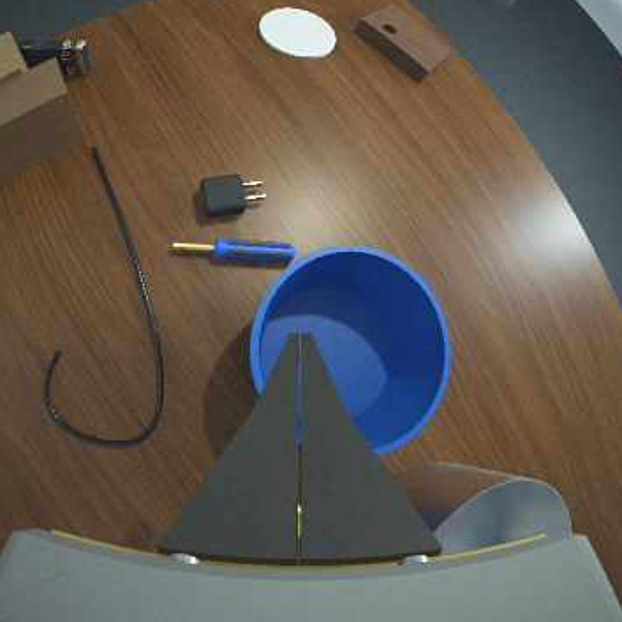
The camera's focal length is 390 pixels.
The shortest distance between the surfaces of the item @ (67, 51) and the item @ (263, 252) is 211 mm.
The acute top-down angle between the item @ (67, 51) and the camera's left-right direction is 5°.
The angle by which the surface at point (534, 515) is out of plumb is 2°.
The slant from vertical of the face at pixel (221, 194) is 90°.
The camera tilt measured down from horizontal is 71°.
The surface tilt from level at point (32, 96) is 1°.
